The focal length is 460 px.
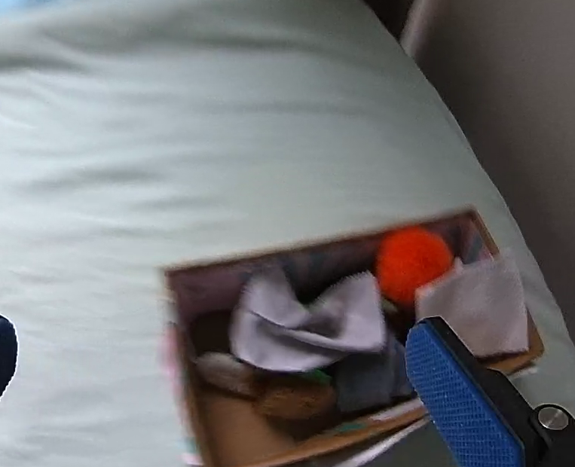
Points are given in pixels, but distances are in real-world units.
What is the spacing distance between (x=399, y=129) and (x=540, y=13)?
331 mm

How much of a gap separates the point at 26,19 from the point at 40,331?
474 millimetres

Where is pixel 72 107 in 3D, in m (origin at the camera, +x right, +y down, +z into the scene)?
(-0.280, -0.165, 0.550)

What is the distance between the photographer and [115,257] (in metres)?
0.46

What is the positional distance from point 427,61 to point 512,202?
355mm

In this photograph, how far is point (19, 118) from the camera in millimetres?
526

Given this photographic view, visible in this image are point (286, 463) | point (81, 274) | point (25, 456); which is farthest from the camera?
point (81, 274)

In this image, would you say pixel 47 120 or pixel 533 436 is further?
pixel 47 120

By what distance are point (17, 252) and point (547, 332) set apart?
0.62 m

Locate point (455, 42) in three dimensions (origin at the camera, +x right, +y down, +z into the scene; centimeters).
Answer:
(34.2, -36.2, 82.0)

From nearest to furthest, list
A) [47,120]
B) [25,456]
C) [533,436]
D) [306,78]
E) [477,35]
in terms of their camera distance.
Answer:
1. [533,436]
2. [25,456]
3. [47,120]
4. [306,78]
5. [477,35]

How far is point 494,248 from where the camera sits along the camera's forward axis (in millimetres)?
423

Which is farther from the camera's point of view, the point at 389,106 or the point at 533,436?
the point at 389,106

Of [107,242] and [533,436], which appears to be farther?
[107,242]

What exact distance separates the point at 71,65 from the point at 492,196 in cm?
61.7

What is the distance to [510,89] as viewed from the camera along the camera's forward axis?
2.375ft

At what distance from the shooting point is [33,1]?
2.712 ft

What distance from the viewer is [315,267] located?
0.42 metres

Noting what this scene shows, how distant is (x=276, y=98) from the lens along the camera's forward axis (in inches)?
24.35

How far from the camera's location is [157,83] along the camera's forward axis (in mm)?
593

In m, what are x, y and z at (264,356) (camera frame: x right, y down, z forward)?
(-0.017, 0.098, 0.362)

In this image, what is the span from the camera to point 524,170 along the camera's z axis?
734 millimetres

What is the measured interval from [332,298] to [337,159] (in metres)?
0.24
